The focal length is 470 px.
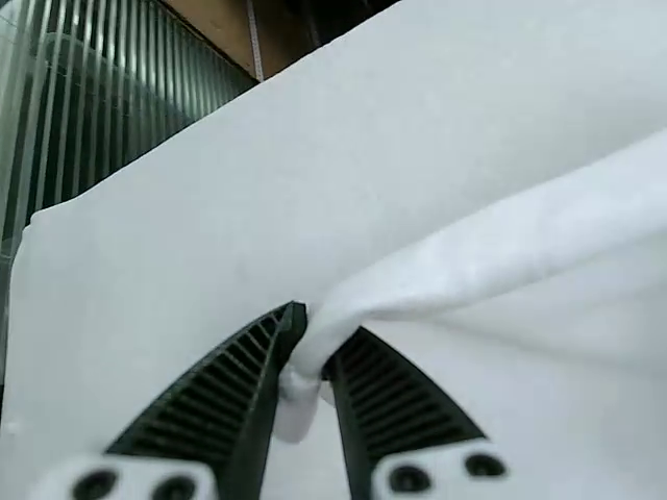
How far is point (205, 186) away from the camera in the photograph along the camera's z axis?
1.346 feet

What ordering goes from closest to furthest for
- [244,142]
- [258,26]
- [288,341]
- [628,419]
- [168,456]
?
[168,456] < [288,341] < [628,419] < [244,142] < [258,26]

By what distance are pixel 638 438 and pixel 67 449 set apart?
1.348ft

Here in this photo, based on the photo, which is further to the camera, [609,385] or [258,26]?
[258,26]

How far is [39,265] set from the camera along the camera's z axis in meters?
0.497

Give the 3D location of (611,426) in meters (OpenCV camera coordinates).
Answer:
(0.128, 0.081, 0.218)

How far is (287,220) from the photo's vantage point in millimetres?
355

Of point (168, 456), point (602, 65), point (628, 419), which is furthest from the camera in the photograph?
point (602, 65)

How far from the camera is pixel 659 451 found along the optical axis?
210 millimetres

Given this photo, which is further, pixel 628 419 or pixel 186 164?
pixel 186 164

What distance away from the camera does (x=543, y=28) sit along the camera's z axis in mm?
304

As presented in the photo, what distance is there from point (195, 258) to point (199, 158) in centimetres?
9.7

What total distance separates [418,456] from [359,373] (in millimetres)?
30

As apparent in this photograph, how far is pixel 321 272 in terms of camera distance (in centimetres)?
32.6

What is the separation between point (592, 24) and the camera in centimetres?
28.9

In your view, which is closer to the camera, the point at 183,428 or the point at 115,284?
the point at 183,428

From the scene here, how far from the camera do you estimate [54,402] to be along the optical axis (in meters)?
0.418

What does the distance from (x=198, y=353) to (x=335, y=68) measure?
0.248 meters

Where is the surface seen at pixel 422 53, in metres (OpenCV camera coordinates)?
(0.065, -0.143, 0.343)

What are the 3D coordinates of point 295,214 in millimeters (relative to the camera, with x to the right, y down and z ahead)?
(-29, -27, 353)

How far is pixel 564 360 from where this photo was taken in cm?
23.0

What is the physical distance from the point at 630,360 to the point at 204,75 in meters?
0.986

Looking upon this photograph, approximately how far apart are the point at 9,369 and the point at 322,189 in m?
0.373
